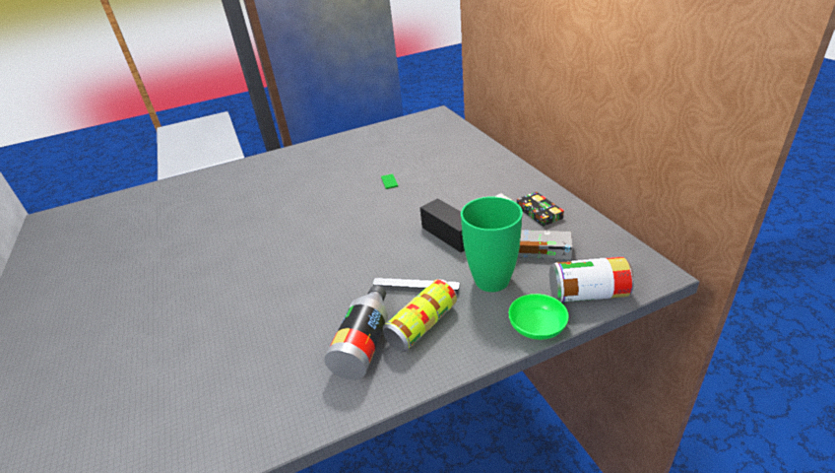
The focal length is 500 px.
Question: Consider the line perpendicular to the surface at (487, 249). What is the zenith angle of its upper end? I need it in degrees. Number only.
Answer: 87

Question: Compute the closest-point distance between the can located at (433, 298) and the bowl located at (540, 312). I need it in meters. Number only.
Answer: 0.09

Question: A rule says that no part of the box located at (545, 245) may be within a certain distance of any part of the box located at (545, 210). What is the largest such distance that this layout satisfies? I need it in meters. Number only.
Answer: 0.05

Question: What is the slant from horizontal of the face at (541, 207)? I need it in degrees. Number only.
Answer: 0

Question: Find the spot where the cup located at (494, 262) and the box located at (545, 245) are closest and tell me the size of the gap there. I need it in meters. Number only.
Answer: 0.04

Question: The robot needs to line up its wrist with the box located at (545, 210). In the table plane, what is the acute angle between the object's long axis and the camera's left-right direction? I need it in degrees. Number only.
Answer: 64

